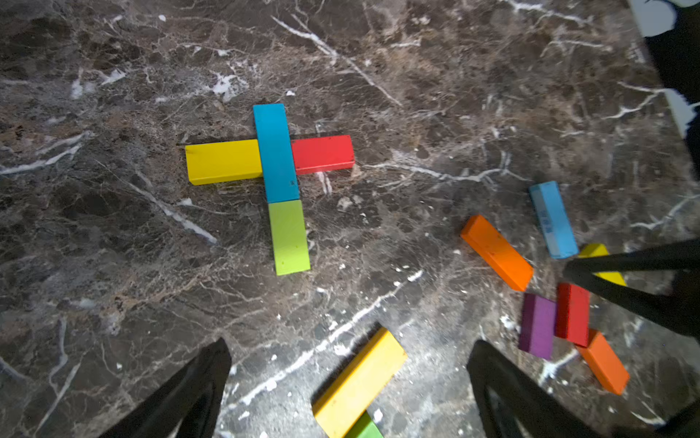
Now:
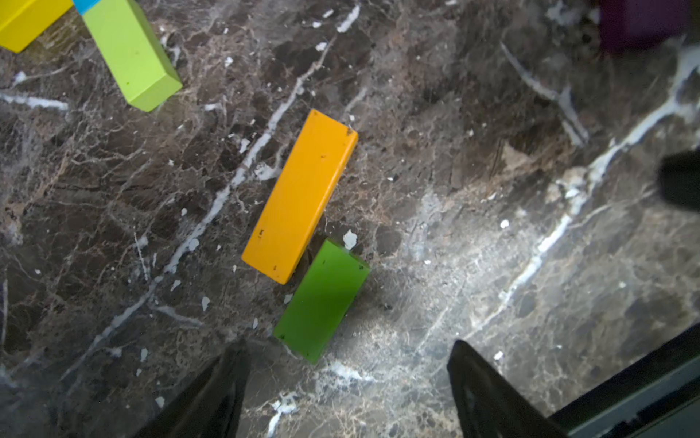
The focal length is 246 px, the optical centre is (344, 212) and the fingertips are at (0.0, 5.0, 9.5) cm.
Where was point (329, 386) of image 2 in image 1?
out of view
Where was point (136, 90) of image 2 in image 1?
[286, 269]
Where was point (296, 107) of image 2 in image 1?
[372, 314]
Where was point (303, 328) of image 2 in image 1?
out of view
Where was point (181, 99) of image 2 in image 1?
[303, 276]
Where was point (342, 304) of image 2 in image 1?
out of view
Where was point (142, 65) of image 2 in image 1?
[296, 255]
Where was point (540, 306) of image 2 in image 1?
out of view
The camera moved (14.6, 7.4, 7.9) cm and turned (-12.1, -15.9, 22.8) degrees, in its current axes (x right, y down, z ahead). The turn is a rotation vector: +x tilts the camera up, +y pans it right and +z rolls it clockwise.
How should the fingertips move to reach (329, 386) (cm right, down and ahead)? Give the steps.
Same point in image 1: out of view, so can't triangulate
Estimated depth ≈ 15.1 cm
Right of the camera ≈ -0.9 cm
Down from the camera ≈ 10.0 cm
Offset = (right, down, depth) − fingertips = (-0.9, 10.0, 15.1) − (0.0, 5.0, 9.5) = (-0.9, 5.0, 5.6) cm
Between the fingers? no
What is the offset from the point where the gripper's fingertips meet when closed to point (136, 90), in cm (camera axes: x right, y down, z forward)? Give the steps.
Same point in image 1: (286, 269)
Lens distortion: small
Without the rotation = (286, 269) rotated by (12.1, 15.9, -22.8) degrees = (370, 220)
Disparity in x = 370 − 136 = 234 px
Pixels from centre = 370 − 344 = 26 px
Depth = (focal length × move right − pixels from centre × move ahead) ÷ disparity = (246 × 14.6 − 26 × 7.9) ÷ 234 = (3591.6 − 205.4) ÷ 234 = 3386.2 ÷ 234 = 14.5 cm
Right of the camera ≈ -12.3 cm
Down from the camera ≈ -6.7 cm
Offset = (right, down, depth) − fingertips = (-12.3, -6.7, 14.5) − (0.0, 5.0, 9.5) = (-12.3, -11.7, 5.0) cm
Between the fingers? no
